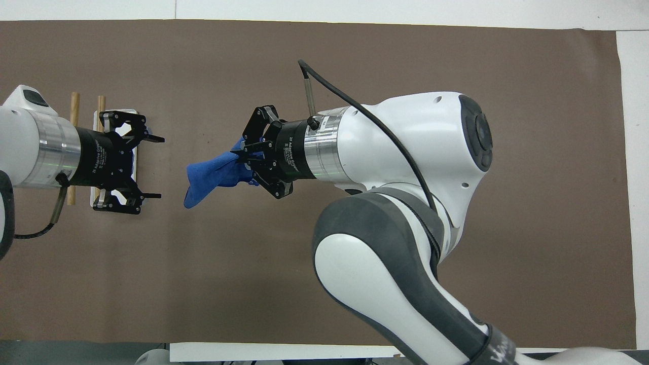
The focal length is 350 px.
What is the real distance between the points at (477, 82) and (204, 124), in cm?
69.9
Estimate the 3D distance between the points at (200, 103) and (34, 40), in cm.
45.8
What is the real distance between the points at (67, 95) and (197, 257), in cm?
52.6
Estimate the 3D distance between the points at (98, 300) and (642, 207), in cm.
133.1
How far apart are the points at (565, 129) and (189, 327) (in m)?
1.043
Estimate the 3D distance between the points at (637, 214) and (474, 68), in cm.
53.4
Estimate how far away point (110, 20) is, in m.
0.886
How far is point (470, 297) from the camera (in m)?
0.833
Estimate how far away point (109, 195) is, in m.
0.480
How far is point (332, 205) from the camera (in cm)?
29.8
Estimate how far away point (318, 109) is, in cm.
87.0
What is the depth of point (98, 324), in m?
0.808
